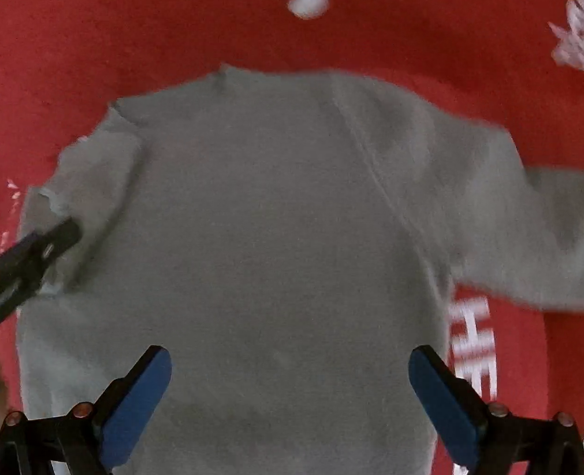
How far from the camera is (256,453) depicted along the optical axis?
13.7 cm

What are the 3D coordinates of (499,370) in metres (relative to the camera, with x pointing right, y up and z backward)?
(0.138, -0.083, -0.138)

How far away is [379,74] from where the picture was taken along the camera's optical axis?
0.23m

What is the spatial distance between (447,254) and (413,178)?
0.06 metres

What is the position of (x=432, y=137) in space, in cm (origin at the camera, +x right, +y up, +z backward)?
(10.9, 8.0, -19.5)

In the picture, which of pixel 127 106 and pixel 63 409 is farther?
pixel 127 106

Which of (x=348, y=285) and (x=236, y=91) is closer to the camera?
(x=348, y=285)

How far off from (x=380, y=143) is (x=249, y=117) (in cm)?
11.3

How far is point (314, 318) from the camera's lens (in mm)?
163

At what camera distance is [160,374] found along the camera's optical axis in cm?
9.5

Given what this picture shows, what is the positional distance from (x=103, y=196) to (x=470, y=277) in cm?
32.1

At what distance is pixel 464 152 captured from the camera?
0.617 ft

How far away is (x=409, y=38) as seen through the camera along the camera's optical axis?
20.9cm

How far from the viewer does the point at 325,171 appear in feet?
0.65

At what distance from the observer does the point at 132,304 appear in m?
0.19

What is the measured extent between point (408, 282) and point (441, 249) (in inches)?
1.23
